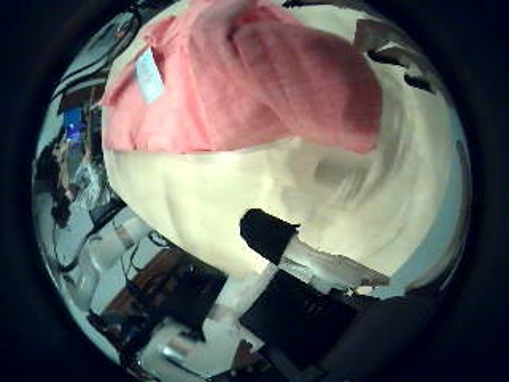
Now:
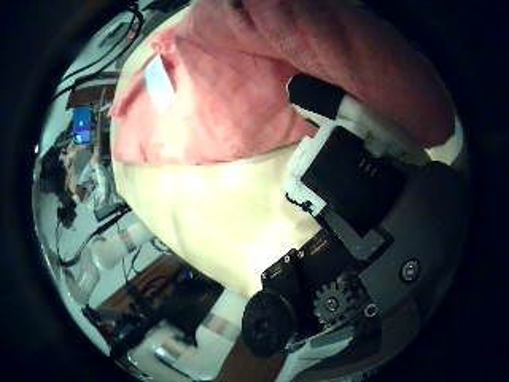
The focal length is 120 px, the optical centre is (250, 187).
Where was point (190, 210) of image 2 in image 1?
[185, 196]
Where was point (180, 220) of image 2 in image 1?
[176, 208]
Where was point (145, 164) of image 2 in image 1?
[135, 152]
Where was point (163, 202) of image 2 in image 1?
[157, 191]
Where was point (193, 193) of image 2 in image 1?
[187, 176]
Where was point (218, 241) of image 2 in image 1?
[216, 225]
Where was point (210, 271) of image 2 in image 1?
[211, 259]
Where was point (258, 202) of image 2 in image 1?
[256, 179]
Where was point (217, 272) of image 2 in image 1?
[217, 260]
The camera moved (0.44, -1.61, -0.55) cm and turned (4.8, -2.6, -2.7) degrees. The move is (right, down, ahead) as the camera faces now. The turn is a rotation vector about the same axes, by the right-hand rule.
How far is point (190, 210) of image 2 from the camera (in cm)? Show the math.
Match in image 1: (185, 196)
Lens distortion: too large to triangulate
Depth by eye ≈ 20.3 cm
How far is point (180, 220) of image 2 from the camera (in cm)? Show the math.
Match in image 1: (176, 208)
Lens distortion: too large to triangulate
Depth by eye ≈ 22.8 cm
